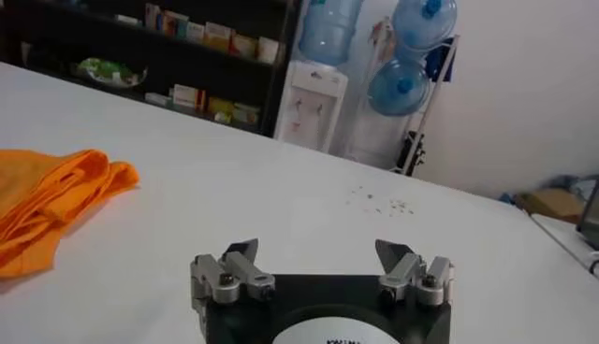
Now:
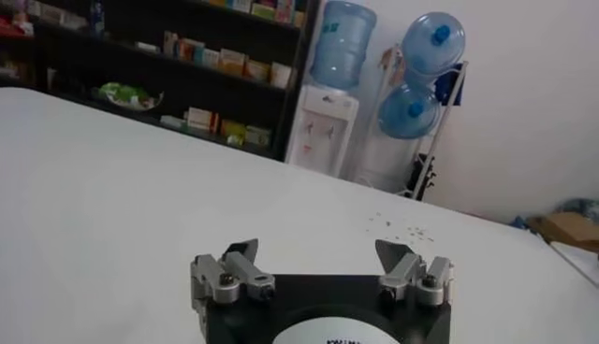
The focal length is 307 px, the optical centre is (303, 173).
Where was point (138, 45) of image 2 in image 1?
[117, 18]
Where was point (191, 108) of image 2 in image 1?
[176, 85]
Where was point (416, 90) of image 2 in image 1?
[406, 65]
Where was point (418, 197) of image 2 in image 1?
[408, 173]
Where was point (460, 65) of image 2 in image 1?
[451, 40]
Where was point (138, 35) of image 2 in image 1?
[118, 7]
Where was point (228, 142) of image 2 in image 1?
[216, 120]
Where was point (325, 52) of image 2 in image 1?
[313, 26]
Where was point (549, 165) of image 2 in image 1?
[537, 142]
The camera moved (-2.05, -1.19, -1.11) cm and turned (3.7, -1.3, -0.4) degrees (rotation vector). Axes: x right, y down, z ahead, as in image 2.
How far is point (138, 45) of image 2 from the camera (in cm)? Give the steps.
Same point in image 1: (117, 18)
Lens distortion: small
Corrected for the turn = (117, 18) rotated by (-3.7, 1.3, 0.4) degrees = (133, 43)
Disparity in x = 133 - 138 = -5 px, too small to triangulate
Depth by eye ≈ 177.8 cm
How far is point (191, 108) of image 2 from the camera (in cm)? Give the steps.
Same point in image 1: (176, 85)
Lens distortion: small
Corrected for the turn = (176, 85) rotated by (-3.7, 1.3, 0.4) degrees = (187, 106)
Disparity in x = 187 - 191 = -4 px, too small to triangulate
Depth by eye ≈ 188.1 cm
